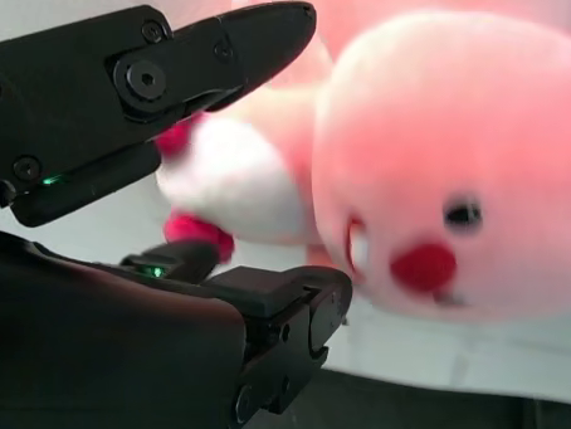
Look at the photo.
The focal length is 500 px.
Point [515, 337] is more remote from the camera than point [69, 66] by 10.9 inches.
In this image, the depth of point [388, 6] is roughly 7.4 inches.
Looking at point [301, 28] and point [88, 188], what sits nearer the lens is point [88, 188].
Point [478, 346] lies at roughly 14.6 inches from the camera.
Point [516, 373] is at a depth of 15.3 inches.
